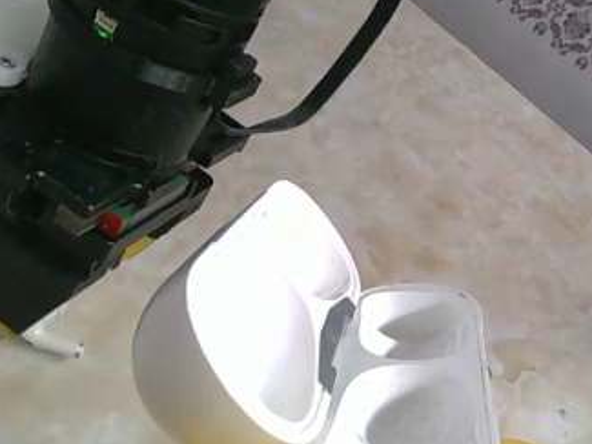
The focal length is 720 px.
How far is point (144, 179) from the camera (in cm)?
22.3
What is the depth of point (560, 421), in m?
0.418
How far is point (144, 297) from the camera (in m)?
0.328
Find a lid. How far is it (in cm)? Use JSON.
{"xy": [228, 339], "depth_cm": 7.2}
